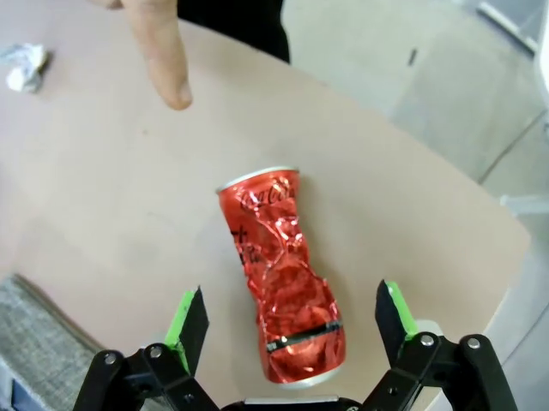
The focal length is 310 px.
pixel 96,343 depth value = 22 cm
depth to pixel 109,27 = 23 cm
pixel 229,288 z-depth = 21 cm
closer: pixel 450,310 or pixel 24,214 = pixel 450,310
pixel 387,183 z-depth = 21 cm
